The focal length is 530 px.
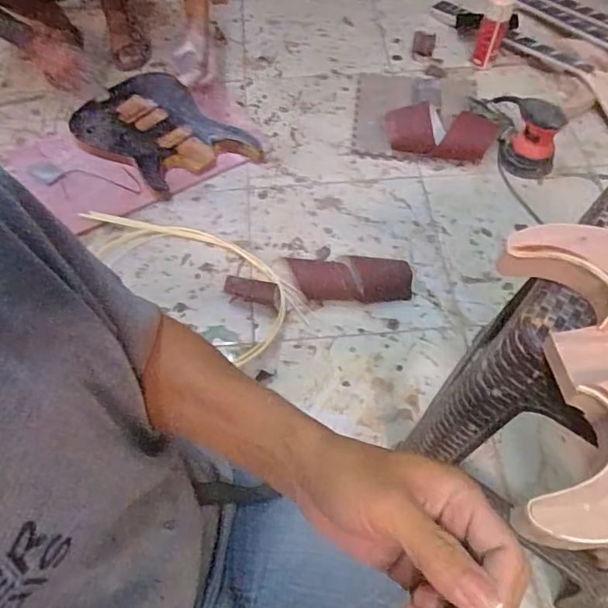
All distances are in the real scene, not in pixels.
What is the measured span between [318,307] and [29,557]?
0.806 meters

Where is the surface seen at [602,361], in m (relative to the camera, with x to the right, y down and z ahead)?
(0.246, 0.048, 0.435)

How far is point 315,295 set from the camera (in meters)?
1.036

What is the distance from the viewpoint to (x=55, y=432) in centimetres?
26.3

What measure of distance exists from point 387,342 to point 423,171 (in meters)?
0.453

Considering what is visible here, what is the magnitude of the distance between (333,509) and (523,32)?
1.505 meters

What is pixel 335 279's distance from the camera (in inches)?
40.56

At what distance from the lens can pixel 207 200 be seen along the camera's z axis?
119.2 cm

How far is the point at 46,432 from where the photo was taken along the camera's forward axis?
258 mm

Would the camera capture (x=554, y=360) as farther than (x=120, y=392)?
Yes

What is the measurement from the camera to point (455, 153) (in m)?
1.225

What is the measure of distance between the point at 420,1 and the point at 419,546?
1695 mm

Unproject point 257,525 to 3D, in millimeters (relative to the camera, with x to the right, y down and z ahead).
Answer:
(-51, 242, 577)

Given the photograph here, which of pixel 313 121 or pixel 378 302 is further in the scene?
pixel 313 121

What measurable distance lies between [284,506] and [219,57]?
1271 millimetres

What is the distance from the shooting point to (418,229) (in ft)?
3.729

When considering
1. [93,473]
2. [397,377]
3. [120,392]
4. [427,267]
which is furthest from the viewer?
[427,267]

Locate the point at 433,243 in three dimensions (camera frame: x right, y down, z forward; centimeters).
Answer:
(27.4, -12.7, 111.8)

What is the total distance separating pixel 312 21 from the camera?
1533 mm

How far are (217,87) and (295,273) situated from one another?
637 millimetres

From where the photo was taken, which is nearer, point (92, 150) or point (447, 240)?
point (447, 240)

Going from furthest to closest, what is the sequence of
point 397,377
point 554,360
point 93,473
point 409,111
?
point 409,111
point 397,377
point 554,360
point 93,473

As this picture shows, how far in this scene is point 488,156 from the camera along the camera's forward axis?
122.0 centimetres
